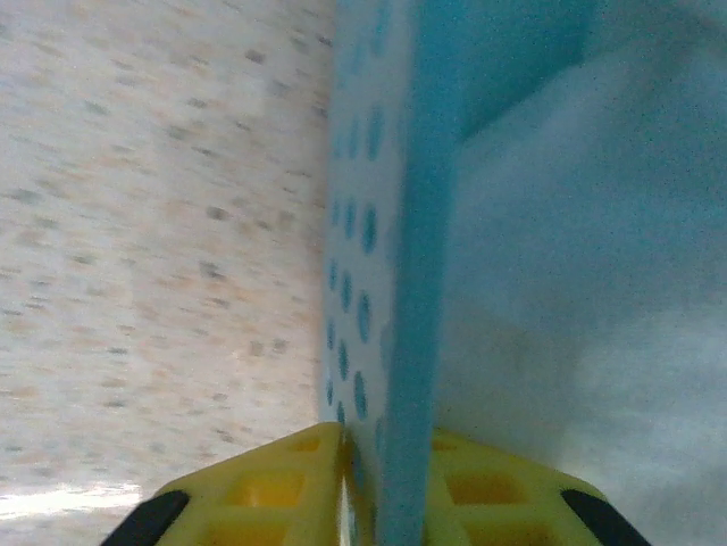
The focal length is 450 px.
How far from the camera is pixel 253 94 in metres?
0.110

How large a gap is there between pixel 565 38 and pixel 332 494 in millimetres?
133

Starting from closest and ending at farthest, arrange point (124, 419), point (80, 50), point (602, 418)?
1. point (80, 50)
2. point (124, 419)
3. point (602, 418)

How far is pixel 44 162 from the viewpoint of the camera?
0.332 feet

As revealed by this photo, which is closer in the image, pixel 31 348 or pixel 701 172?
pixel 31 348

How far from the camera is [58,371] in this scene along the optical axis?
11.3 centimetres

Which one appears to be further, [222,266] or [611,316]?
[611,316]

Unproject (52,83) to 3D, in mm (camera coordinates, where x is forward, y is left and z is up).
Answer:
(98, 70, 43)

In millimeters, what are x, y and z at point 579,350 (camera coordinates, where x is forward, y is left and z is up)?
(154, -75, -26)

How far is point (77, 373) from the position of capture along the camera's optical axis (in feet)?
0.377

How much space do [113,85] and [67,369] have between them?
0.072 metres

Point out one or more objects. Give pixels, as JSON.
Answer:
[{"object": "basket", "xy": [358, 228]}]

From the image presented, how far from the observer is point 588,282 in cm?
14.8

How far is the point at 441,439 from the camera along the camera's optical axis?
80 millimetres

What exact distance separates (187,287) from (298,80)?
0.061 meters

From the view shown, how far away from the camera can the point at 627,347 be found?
0.517ft

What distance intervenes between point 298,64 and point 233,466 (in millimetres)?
93

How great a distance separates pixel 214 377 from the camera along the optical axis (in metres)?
0.126
